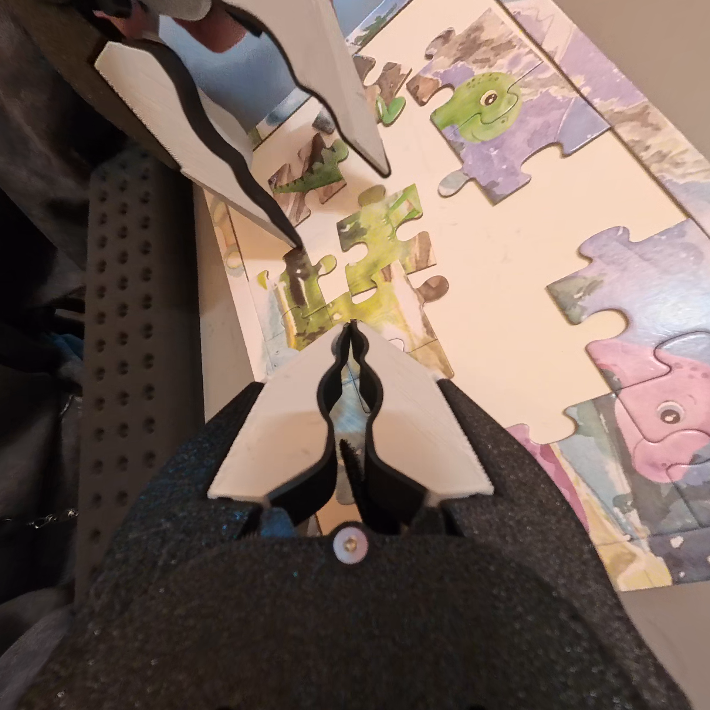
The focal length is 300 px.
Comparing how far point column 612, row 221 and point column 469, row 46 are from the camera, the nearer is point column 612, row 221.
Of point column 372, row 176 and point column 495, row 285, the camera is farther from point column 372, row 176.
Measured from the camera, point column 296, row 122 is 0.20 metres away.
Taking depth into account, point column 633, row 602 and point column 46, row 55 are 0.29 metres apart.
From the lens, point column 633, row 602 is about 0.10 metres away.
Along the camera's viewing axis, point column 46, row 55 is 0.11 metres out.
